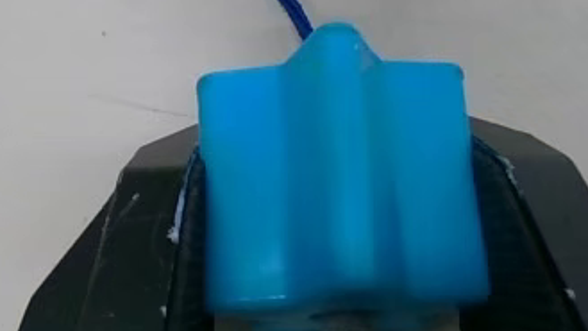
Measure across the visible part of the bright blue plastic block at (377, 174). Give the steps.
Actual span ≈ 3.0 cm
Edges: (207, 183), (470, 170)
Span in the image = √((470 − 207)² + (183 − 170)²) = 263 px
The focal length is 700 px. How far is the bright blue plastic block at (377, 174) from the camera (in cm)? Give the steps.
Distance = focal length × actual span ÷ span in the image = 700 × 3.0 ÷ 263 = 8.0 cm
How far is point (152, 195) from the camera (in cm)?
7.3
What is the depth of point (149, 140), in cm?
10.7
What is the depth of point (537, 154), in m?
0.077
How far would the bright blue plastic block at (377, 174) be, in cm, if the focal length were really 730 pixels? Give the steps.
Distance = focal length × actual span ÷ span in the image = 730 × 3.0 ÷ 263 = 8.3 cm
